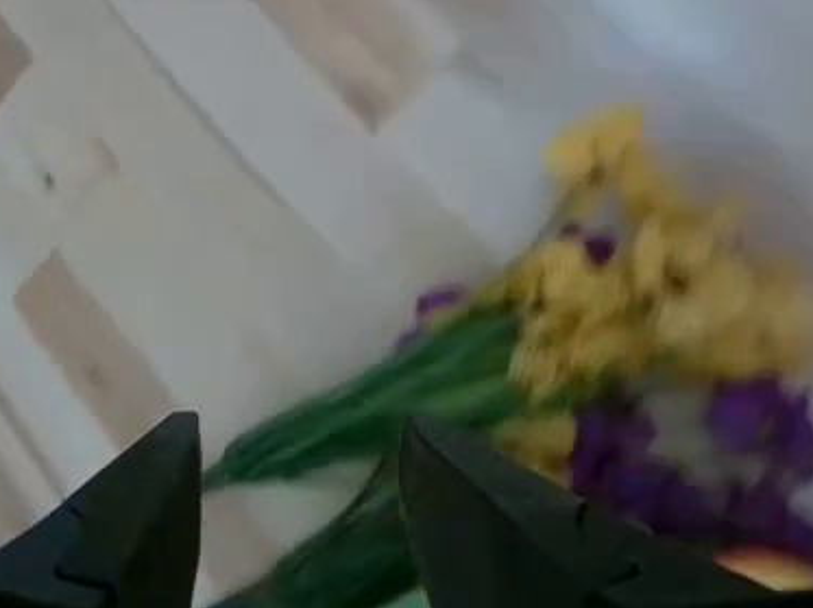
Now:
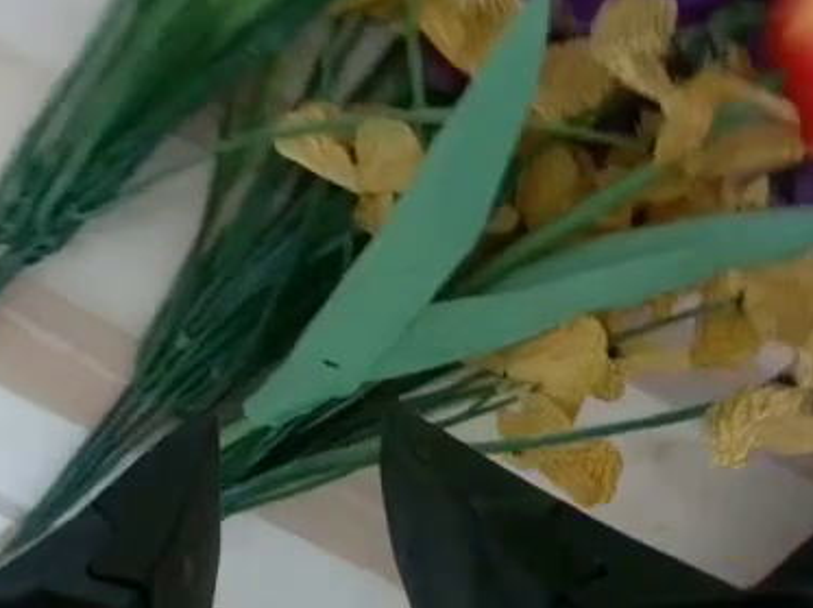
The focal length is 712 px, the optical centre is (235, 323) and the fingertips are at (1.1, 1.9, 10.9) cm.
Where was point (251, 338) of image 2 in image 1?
[352, 592]
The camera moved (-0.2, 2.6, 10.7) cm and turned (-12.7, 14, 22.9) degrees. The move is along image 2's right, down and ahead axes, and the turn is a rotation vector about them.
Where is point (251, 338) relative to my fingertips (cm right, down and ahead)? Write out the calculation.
In image 1: (352, 592)
Lens distortion: small
With the camera's turn undone = (352, 592) rotated by (12.7, -14, -22.9) degrees = (238, 394)
Disparity in y = 394 - 338 = 56 px
Pixels from centre = 394 - 323 = 71 px
Depth = (focal length · move down - pixels from centre · move ahead) / disparity = (712 · 2.6 - 71 · 10.7) / 56 = (1851.2 - 759.7) / 56 = 1091.5 / 56 = 19.5 cm
Right of the camera = (x - centre x) · depth / focal length = (251 - 235) · 19.5 / 712 = 0.4 cm
Down from the camera = (y - centre y) · depth / focal length = (338 - 323) · 19.5 / 712 = 0.4 cm
Offset = (right, down, depth) - fingertips = (0.4, 0.4, 19.5) - (1.1, 1.9, 10.9) = (-0.7, -1.5, 8.6) cm
Between the fingers? no
